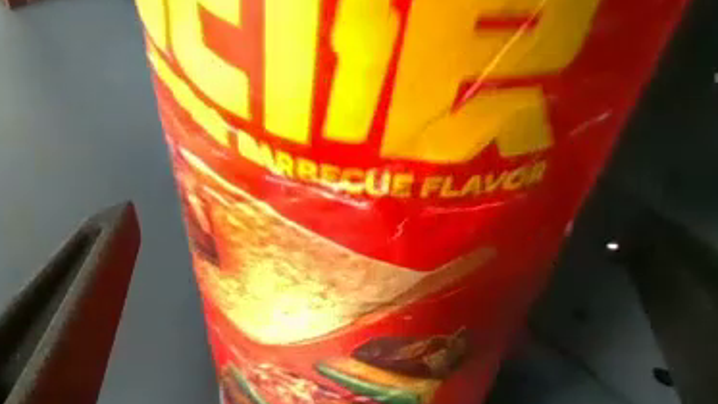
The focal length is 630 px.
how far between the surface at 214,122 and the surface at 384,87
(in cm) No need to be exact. 2 cm
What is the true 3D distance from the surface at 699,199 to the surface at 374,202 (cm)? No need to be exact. 9 cm
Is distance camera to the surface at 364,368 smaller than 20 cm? Yes
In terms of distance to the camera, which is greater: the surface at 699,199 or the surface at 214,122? The surface at 699,199
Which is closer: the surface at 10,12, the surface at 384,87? The surface at 384,87
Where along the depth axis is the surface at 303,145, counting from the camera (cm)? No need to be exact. 7 cm
